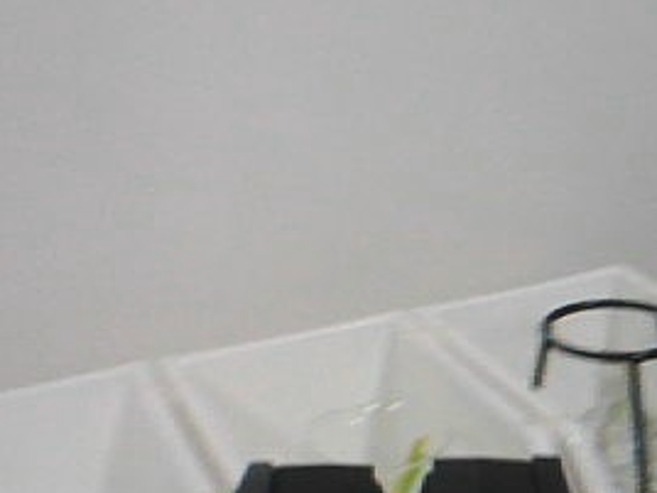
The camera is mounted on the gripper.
line length the point at [547, 141] to the point at [126, 445] (meters): 0.340
line length the point at [145, 418] to the point at [180, 118] (meters): 0.182
line length the point at [236, 170] to the point at [425, 192] (meters): 0.128
farther item, the point at [145, 418] vs the point at [547, 141]: point at [547, 141]
